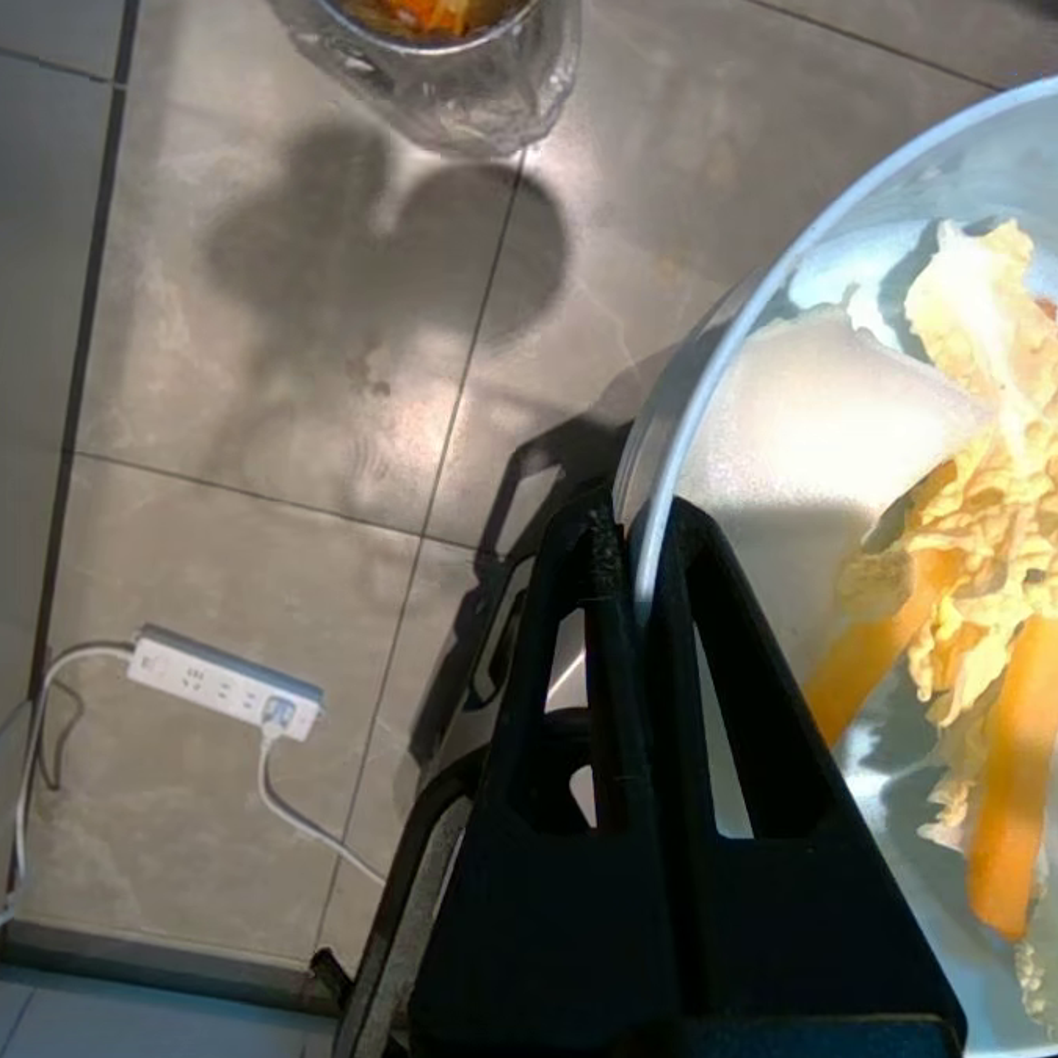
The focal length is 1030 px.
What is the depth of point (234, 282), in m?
1.031
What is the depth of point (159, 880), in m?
1.286
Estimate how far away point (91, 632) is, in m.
1.156
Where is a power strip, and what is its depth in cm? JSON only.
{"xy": [182, 668], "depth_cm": 115.1}
